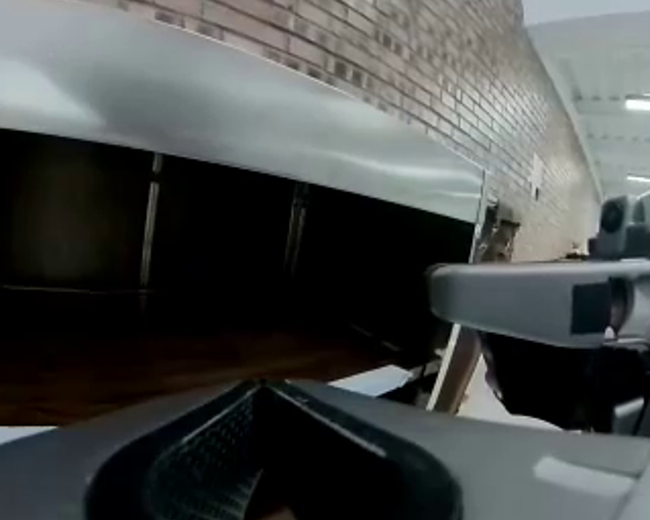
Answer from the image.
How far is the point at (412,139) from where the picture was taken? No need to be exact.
30 centimetres or so.
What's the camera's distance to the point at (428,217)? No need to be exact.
Its depth is about 51 centimetres.
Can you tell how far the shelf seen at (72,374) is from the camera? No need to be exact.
25 centimetres from the camera.
